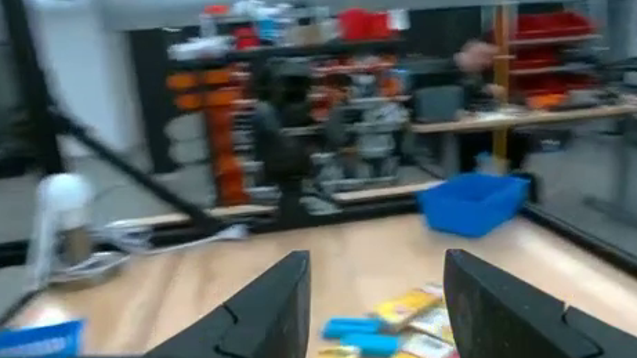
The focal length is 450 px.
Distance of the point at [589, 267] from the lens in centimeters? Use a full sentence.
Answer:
By my estimate, the point at [589, 267] is 44.7 cm from the camera.
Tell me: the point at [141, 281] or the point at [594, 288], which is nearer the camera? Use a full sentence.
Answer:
Of the two, the point at [141, 281] and the point at [594, 288], the one nearest the camera is the point at [594, 288].
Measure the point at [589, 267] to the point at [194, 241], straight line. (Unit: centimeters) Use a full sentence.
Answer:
The actual distance between the point at [589, 267] and the point at [194, 241] is close to 46.1 cm.
